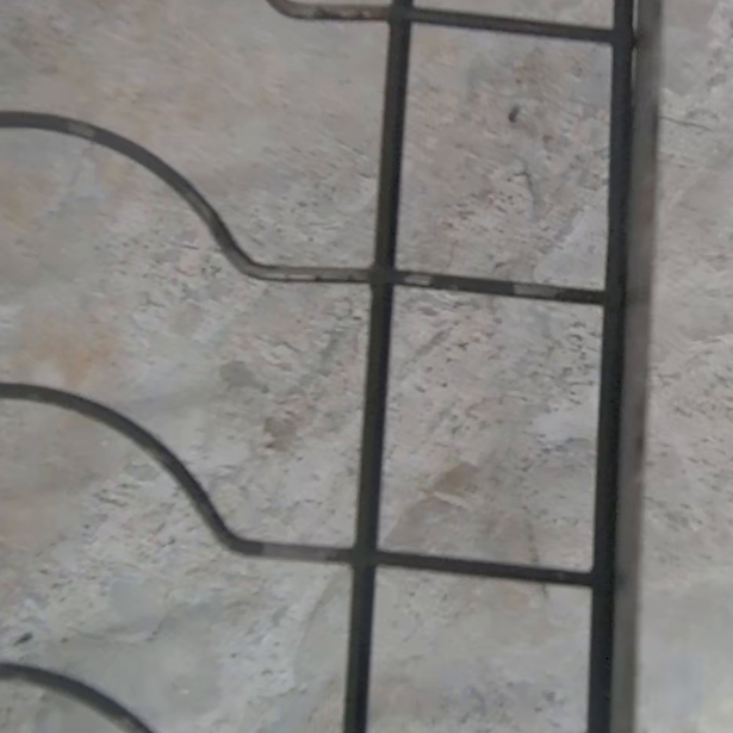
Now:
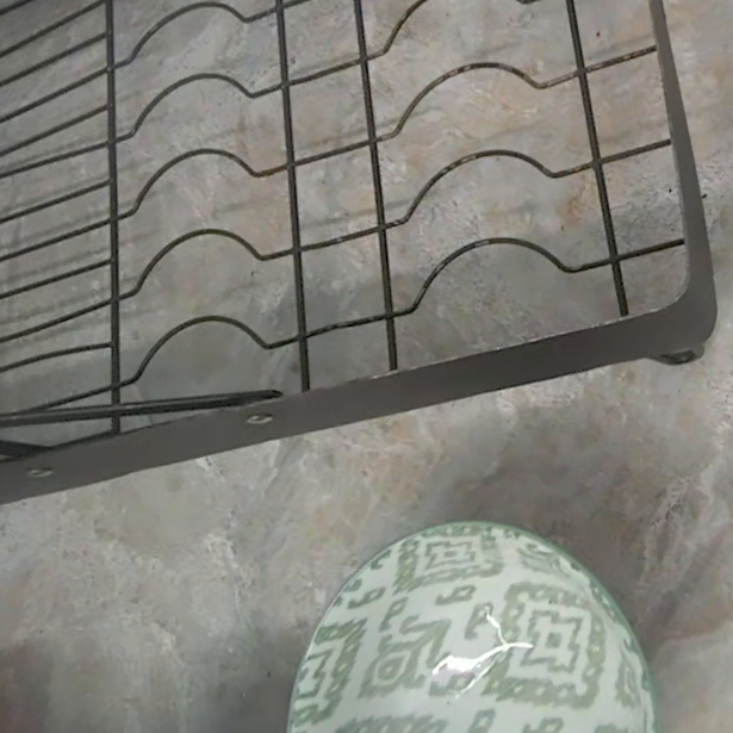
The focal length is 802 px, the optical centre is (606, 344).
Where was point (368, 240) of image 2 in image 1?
out of view
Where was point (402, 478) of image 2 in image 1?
out of view
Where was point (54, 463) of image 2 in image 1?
out of view
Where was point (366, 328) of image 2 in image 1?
out of view
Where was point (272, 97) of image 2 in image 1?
out of view
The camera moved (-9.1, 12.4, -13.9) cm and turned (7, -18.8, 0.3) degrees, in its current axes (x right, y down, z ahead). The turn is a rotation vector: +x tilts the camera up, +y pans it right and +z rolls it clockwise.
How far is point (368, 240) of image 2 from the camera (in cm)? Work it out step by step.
Match in image 1: out of view, so can't triangulate
Depth ≈ 32.7 cm
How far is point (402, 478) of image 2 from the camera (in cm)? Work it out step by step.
Match in image 1: out of view, so can't triangulate
Depth ≈ 31.8 cm
